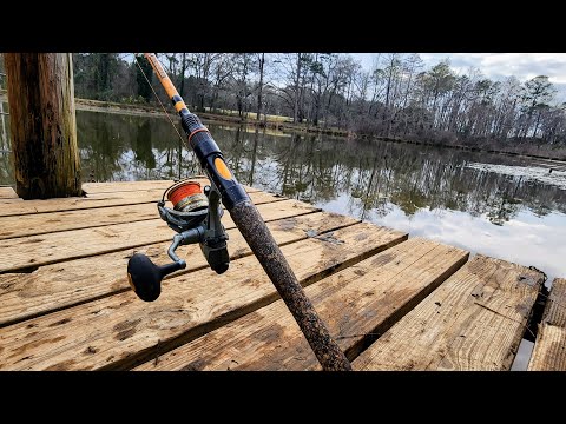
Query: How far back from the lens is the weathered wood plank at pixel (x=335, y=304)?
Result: 102.8 cm
